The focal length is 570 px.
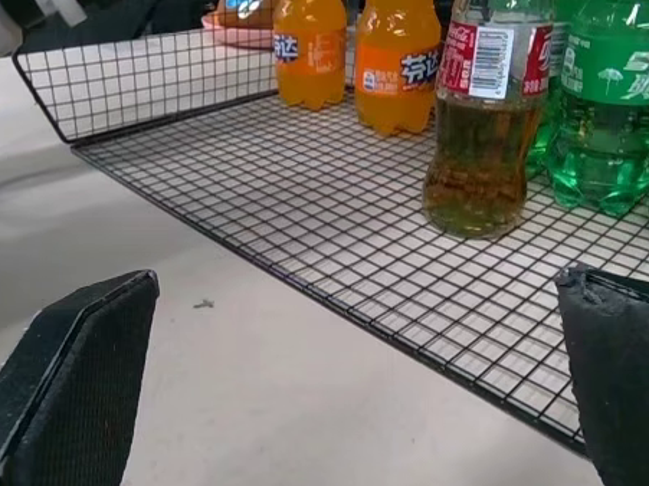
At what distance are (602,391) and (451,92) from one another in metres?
0.217

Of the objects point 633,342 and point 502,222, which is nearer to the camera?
point 633,342

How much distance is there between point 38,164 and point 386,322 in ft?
0.920

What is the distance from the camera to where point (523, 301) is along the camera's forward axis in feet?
0.852

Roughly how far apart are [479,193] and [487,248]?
0.100 feet

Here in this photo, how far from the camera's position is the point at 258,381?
0.214 meters

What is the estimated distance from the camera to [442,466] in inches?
7.20

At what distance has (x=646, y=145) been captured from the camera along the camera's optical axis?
306 millimetres

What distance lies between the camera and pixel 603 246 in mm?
306

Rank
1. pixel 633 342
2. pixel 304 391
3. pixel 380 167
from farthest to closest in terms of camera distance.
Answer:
pixel 380 167 → pixel 304 391 → pixel 633 342

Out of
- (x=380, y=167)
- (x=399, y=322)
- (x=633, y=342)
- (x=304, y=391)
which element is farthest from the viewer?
(x=380, y=167)

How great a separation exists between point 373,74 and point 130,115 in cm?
20.9

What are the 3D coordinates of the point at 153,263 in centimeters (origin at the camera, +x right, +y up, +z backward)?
(-8.6, -1.0, -28.1)

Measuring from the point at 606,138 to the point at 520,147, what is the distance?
5.8 centimetres

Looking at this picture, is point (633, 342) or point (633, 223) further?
point (633, 223)

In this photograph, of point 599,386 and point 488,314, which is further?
point 488,314

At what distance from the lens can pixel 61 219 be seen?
1.047 ft

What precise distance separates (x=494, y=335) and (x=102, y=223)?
0.705ft

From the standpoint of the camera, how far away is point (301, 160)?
1.302ft

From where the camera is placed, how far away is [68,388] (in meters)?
0.066

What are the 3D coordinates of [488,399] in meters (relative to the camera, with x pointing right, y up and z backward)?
(0.060, -0.057, -0.209)

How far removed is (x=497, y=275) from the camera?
0.281 metres

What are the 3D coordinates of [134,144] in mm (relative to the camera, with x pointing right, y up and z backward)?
(-142, 74, -419)
